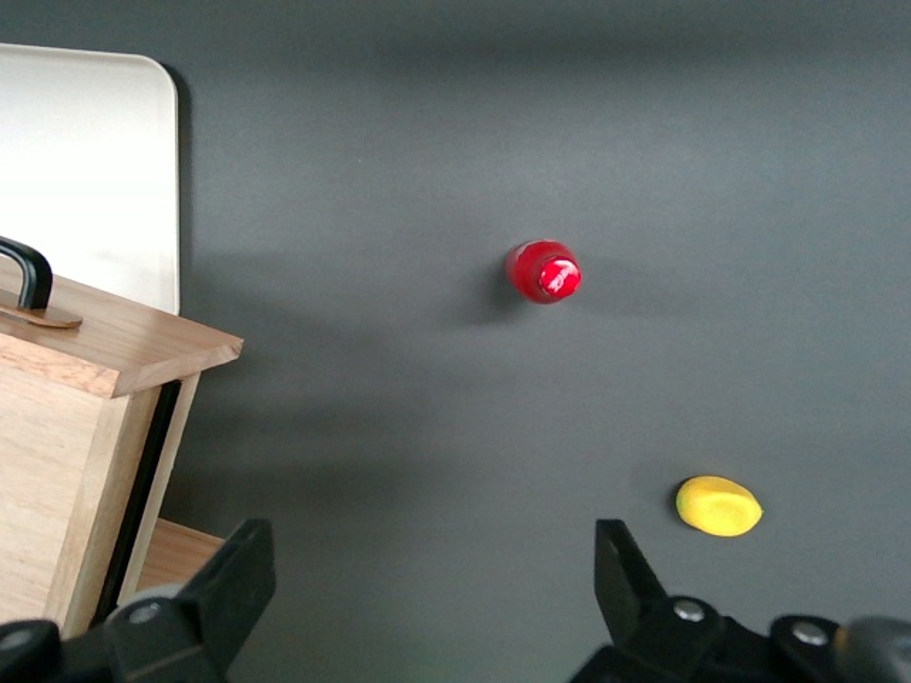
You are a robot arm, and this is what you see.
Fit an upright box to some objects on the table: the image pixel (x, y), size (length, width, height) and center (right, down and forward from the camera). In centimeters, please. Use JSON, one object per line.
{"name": "red bottle", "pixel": [545, 272], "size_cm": [4.4, 3.8, 18.6], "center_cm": [6.5, -6.0, 45.9]}
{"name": "yellow lemon", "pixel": [713, 505], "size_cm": [7.8, 5.5, 3.5], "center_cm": [27.3, 17.1, 57.1]}

